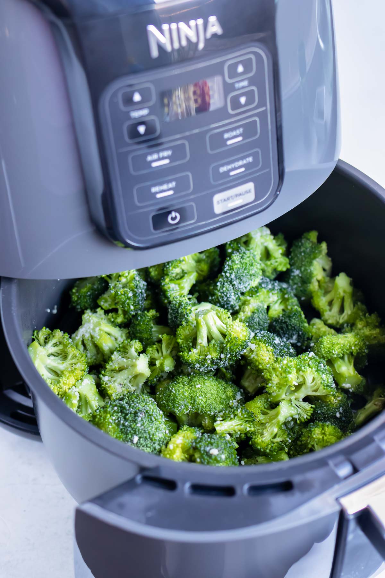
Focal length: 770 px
- How wide does the hand have to open to take the air fryer control panel?
- 10.7 cm.
- The ventilation slot on basket seen at (212,490) — real length?
- 2.5 cm.
- From this vantage point, how far off is the power button seen at (174,217)?
- 43.6 cm.
